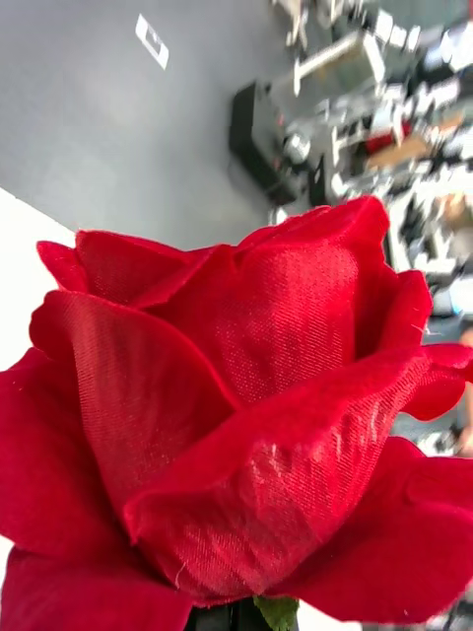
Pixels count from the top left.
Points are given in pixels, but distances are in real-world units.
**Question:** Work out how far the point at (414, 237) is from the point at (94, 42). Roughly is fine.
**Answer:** around 6 feet

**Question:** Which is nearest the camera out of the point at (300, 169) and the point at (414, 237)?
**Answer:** the point at (414, 237)

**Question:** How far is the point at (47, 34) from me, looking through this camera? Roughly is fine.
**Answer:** around 5 feet

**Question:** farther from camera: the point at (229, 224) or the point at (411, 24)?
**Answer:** the point at (411, 24)

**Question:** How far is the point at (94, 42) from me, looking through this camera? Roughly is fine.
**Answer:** around 6 feet

